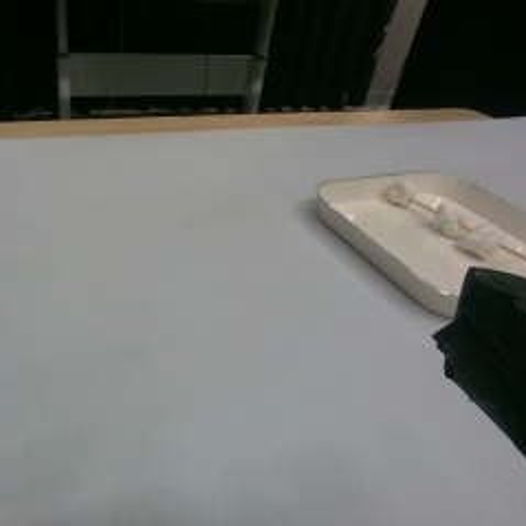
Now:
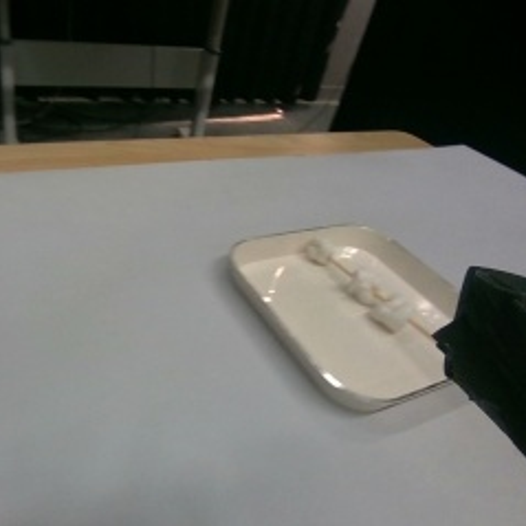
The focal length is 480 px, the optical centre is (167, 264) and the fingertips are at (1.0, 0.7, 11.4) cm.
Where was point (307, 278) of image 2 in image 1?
[392, 217]
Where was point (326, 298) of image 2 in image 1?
[415, 232]
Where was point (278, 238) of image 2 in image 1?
[361, 181]
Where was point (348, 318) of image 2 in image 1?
[439, 248]
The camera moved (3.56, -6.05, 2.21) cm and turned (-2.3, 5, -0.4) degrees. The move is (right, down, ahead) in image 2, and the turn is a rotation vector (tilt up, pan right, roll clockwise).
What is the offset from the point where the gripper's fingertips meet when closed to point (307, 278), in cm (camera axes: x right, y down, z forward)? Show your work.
In image 1: (392, 217)
Lens distortion: small
With the camera's turn undone = (392, 217) rotated by (2.3, -5, 0.4) degrees = (344, 201)
Disparity in y = 201 - 278 = -77 px
Pixels from centre = 201 - 264 = -63 px
Depth = (focal length * move down - pixels from centre * move ahead) / disparity = (480 * (-6.05) - (-63) * 2.21) / (-77) = (-2904 - (-139.23)) / (-77) = -2764.77 / (-77) = 35.9 cm
Right of the camera = (x - centre x) * depth / focal length = (307 - 167) * 35.9 / 480 = 10.5 cm
Down from the camera = (y - centre y) * depth / focal length = (278 - 264) * 35.9 / 480 = 1.0 cm
From the fingertips = (right, down, depth) - fingertips = (10.5, 1.0, 35.9) - (1.0, 0.7, 11.4) = (9.5, 0.3, 24.5) cm
Would closing now pinch that exact spot? no
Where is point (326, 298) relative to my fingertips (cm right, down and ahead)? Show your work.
In image 1: (415, 232)
Lens distortion: small
With the camera's turn undone = (415, 232) rotated by (2.3, -5, 0.4) degrees = (365, 216)
Disparity in y = 216 - 298 = -82 px
Pixels from centre = 216 - 264 = -48 px
Depth = (focal length * move down - pixels from centre * move ahead) / disparity = (480 * (-6.05) - (-48) * 2.21) / (-82) = (-2904 - (-106.08)) / (-82) = -2797.92 / (-82) = 34.1 cm
Right of the camera = (x - centre x) * depth / focal length = (326 - 167) * 34.1 / 480 = 11.3 cm
Down from the camera = (y - centre y) * depth / focal length = (298 - 264) * 34.1 / 480 = 2.4 cm
From the fingertips = (right, down, depth) - fingertips = (11.3, 2.4, 34.1) - (1.0, 0.7, 11.4) = (10.3, 1.7, 22.7) cm
Would closing now pinch that exact spot? no
